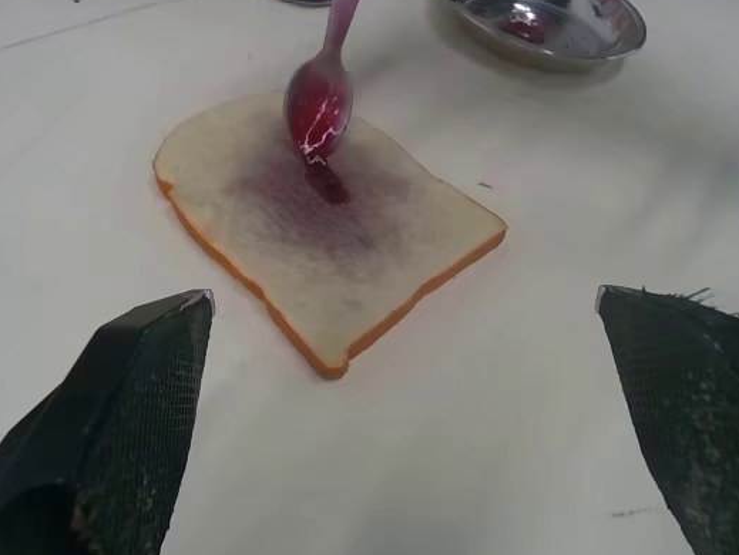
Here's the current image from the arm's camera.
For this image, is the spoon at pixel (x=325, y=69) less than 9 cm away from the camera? no
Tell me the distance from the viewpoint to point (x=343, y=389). 19.4 cm
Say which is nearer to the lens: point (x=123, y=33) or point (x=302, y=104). point (x=302, y=104)
